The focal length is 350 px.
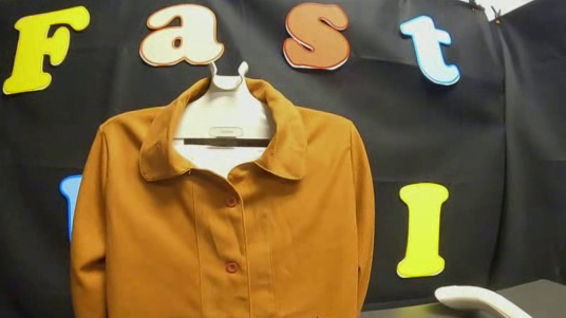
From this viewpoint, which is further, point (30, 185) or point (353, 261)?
point (30, 185)

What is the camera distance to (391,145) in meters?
0.989

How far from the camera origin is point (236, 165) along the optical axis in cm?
44.8

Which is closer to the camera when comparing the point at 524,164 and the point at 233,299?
the point at 233,299

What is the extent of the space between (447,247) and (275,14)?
97.3 centimetres

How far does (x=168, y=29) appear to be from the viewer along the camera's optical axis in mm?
861

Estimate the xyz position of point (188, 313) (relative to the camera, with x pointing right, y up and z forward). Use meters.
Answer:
(-0.117, -0.227, 0.391)

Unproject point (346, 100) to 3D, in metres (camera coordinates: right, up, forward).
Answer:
(0.186, 0.192, 0.976)

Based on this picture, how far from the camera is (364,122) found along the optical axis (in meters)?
0.981

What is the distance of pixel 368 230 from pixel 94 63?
0.812m

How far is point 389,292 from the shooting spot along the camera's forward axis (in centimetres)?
92.3

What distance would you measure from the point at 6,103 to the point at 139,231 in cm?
71.8

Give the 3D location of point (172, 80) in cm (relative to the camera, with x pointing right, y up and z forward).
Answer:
(-28.0, 23.7, 84.5)

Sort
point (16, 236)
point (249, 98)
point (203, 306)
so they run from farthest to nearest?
point (16, 236)
point (249, 98)
point (203, 306)

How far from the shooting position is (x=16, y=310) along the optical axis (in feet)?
2.127

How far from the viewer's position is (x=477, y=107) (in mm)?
1067

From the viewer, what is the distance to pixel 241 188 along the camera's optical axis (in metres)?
0.438

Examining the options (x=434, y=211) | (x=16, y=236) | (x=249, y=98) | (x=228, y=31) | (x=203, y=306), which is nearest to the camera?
(x=203, y=306)

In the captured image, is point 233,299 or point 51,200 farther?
point 51,200

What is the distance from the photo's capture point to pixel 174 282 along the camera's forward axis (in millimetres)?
398

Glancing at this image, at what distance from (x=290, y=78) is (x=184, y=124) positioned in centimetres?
53.8

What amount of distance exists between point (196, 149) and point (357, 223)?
0.247 meters

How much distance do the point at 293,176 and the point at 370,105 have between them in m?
0.629
